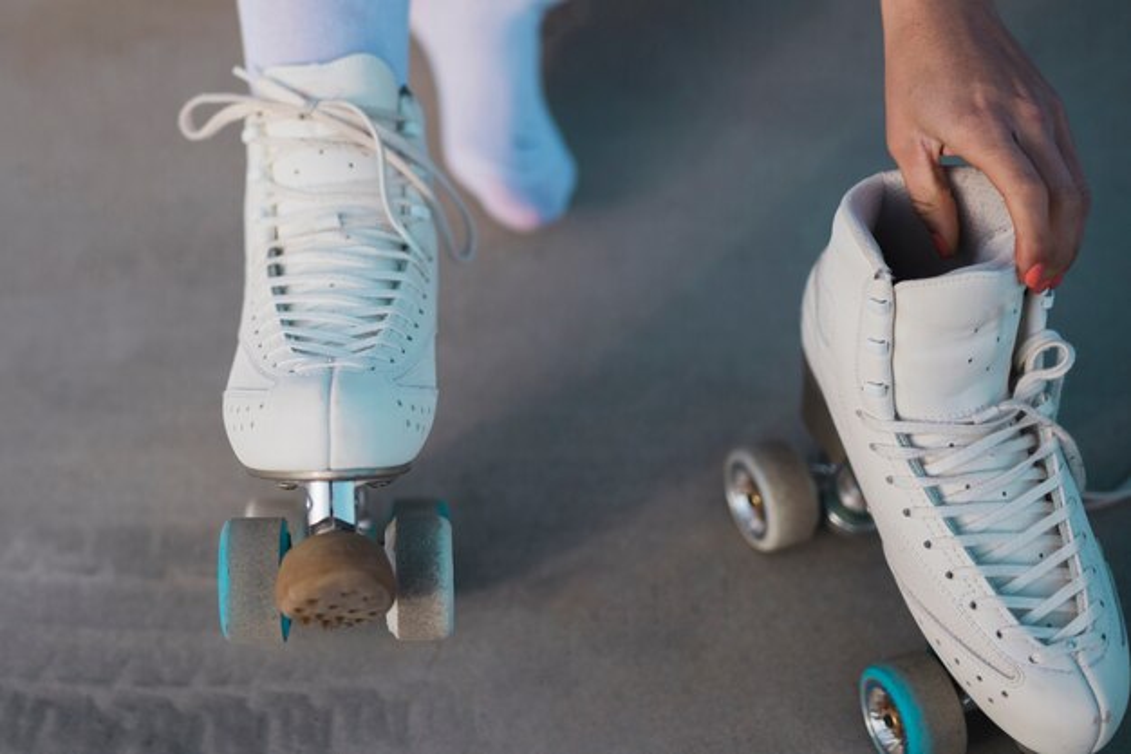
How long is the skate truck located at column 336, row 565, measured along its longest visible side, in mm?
104
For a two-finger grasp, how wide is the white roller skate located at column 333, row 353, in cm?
9.0
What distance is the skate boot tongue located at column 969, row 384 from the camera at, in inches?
31.9
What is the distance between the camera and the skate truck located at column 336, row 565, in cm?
75.2
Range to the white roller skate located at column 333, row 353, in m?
0.815
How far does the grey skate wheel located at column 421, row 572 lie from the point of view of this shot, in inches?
32.3
